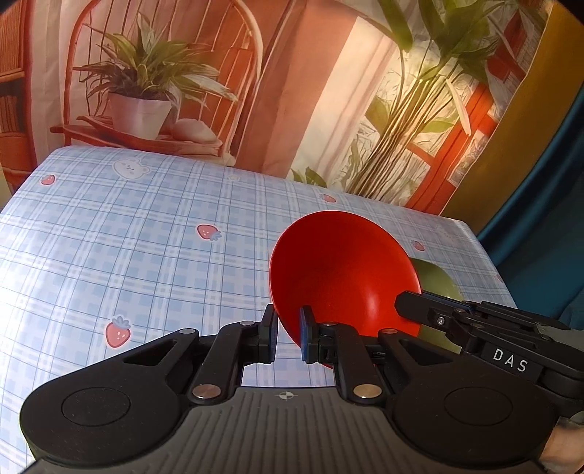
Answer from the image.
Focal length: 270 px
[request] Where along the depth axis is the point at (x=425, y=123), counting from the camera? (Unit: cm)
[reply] 46 cm
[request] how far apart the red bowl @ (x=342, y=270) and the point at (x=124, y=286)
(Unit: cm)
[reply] 20 cm
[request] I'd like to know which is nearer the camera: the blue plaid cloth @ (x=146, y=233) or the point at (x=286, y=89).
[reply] the blue plaid cloth @ (x=146, y=233)
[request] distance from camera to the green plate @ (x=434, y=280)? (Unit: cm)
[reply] 34 cm
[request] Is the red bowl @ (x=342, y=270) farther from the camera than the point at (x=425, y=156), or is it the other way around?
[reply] the point at (x=425, y=156)
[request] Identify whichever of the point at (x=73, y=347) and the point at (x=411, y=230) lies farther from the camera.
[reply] the point at (x=411, y=230)
